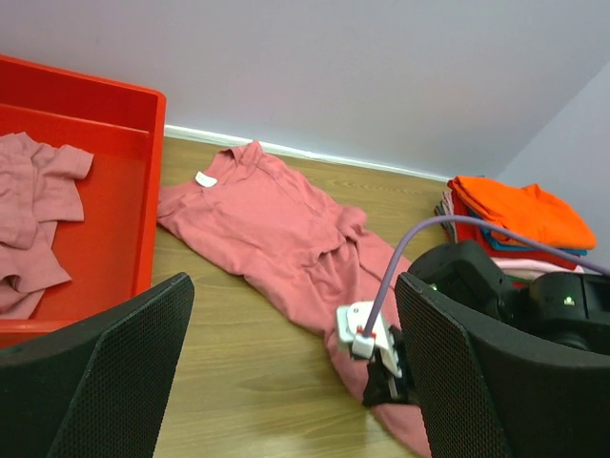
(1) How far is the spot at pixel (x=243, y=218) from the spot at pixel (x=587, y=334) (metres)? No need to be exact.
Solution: Around 0.47 metres
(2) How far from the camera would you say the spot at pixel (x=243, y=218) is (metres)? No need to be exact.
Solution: Around 0.61 metres
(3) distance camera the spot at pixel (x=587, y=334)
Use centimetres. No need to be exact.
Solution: Around 29 centimetres
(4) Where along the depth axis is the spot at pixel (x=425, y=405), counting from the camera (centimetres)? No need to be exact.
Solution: Around 11 centimetres
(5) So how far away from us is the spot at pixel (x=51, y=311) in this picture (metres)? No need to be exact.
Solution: Around 0.41 metres
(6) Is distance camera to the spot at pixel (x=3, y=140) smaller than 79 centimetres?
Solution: Yes
